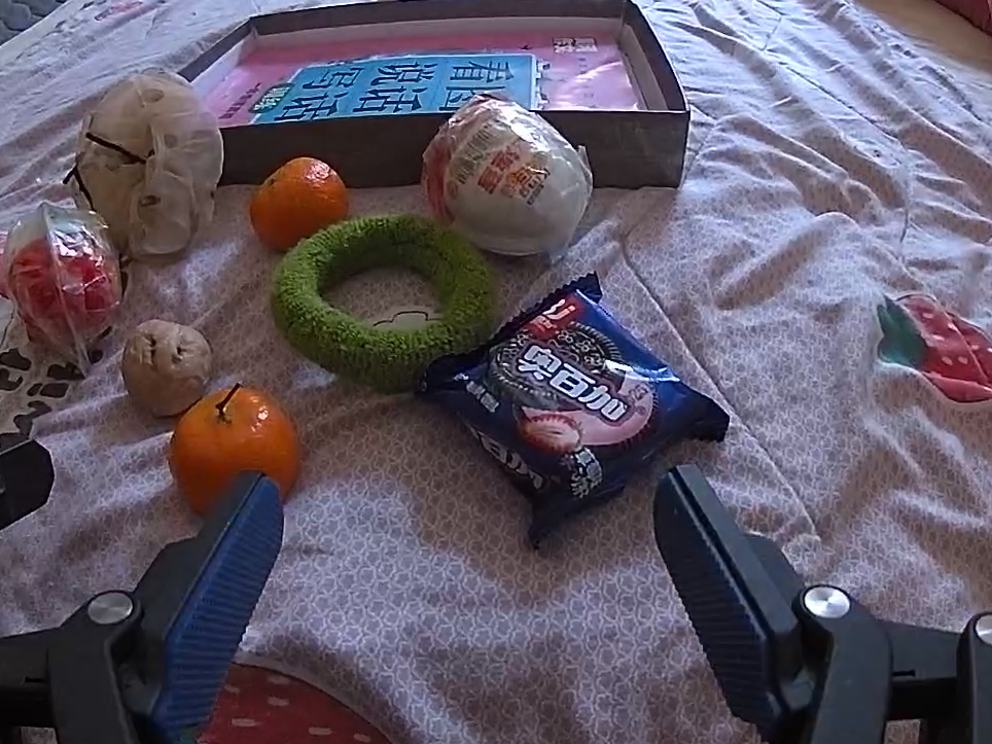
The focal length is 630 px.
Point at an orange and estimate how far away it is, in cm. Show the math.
Location: (304, 198)
Edge pixels: (252, 225), (339, 176)
Size in pixels = √((339 − 252)² + (225 − 176)²) = 100 px
Real size ≈ 4.0 cm
Distance = focal length × real size / size in pixels = 630 × 4.0 / 100 = 25.2 cm
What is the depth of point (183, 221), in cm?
24.9
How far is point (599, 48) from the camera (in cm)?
40.3
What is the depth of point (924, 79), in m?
0.373
